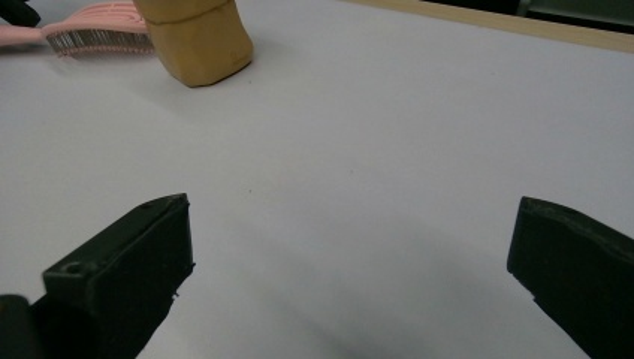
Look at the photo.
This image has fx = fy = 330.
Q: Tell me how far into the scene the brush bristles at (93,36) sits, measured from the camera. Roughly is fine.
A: 0.34 m from the camera.
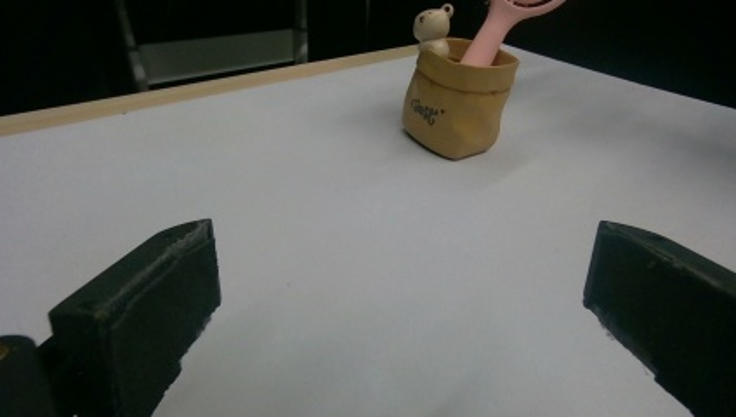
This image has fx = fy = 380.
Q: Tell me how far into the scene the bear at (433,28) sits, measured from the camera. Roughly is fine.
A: 0.28 m from the camera.
